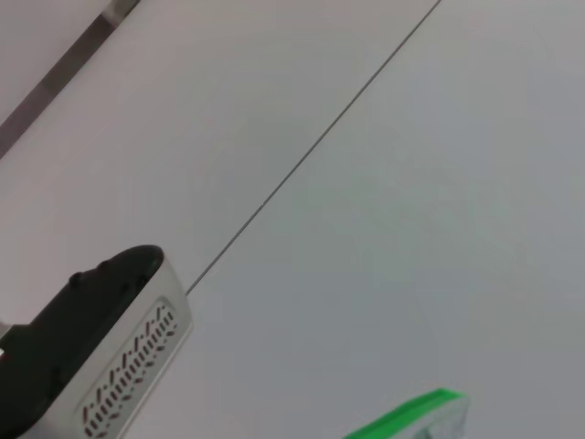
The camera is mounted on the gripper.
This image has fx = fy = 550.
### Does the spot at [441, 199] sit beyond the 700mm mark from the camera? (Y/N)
N.

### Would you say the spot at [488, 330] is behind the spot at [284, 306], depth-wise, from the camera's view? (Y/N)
N.

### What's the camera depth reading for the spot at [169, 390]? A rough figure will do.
578mm or so.

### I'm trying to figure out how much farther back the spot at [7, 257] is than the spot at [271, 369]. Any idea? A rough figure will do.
The spot at [7, 257] is farther by 178mm.

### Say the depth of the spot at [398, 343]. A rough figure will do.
Looks like 509mm.

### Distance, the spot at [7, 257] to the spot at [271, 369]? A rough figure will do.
405mm or so.

